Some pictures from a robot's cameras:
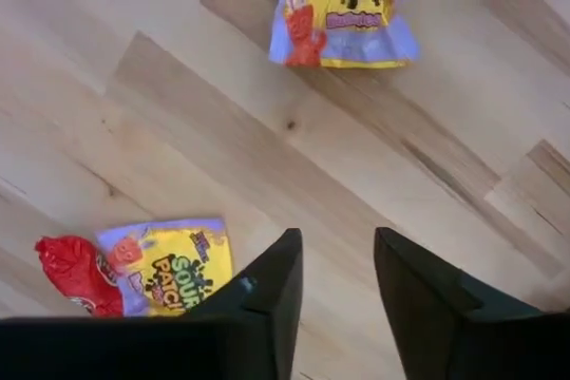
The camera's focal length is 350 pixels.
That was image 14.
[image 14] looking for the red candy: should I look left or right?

left

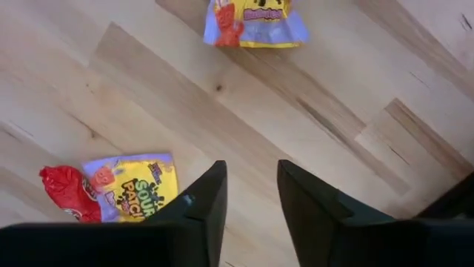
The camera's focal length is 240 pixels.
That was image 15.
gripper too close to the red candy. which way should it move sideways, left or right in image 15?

right

